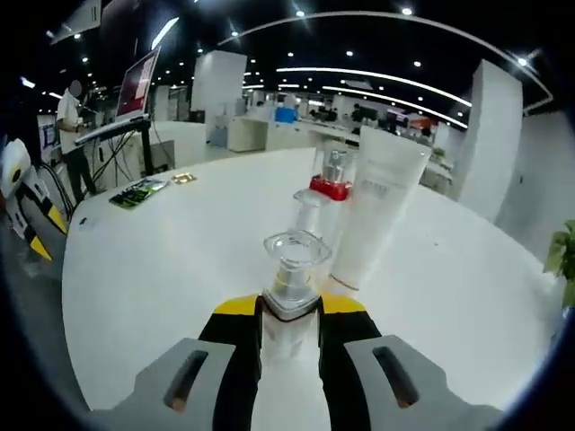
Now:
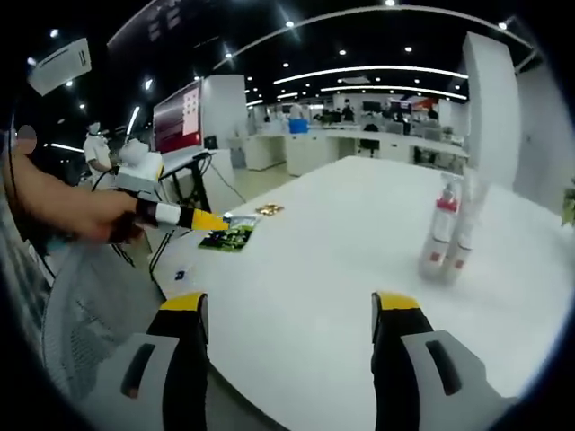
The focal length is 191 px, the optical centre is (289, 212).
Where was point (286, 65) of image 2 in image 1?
[290, 54]
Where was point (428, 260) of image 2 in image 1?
hidden
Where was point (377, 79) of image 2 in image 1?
[381, 88]
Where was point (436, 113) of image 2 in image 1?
[432, 134]
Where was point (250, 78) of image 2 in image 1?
[253, 61]
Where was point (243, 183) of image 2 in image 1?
hidden
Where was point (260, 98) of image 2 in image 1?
[261, 83]
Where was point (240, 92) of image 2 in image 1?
[239, 72]
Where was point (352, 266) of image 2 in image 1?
[205, 247]
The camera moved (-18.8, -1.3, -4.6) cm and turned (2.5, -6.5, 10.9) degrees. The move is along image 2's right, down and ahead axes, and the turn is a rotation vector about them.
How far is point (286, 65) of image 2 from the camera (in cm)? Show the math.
Same point in image 1: (290, 54)
Lens distortion: too large to triangulate
Depth by eye: about 402.5 cm
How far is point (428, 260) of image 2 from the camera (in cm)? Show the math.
Same point in image 1: hidden, so can't triangulate
Depth by eye: about 23.1 cm
